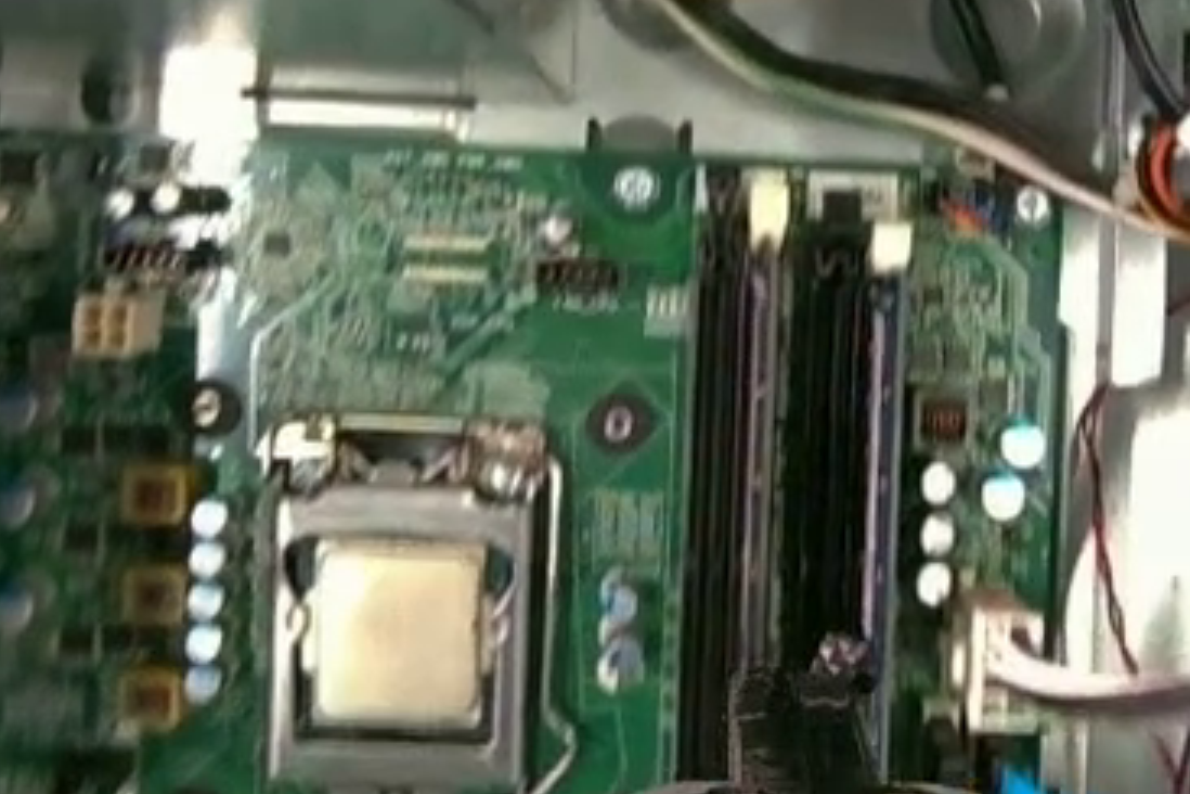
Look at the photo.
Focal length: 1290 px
The maximum extent of the CPU socket located at 408,571 is roughly 65 mm.
The span of the CPU socket located at 408,571 from edge to edge is 46 mm.
The depth of the CPU socket located at 408,571 is 229 mm.
